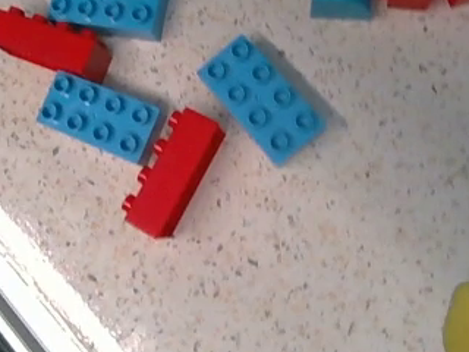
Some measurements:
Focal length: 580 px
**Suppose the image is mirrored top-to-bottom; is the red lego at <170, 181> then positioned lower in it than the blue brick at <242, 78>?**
no

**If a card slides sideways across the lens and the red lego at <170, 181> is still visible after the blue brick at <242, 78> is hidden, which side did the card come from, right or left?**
right

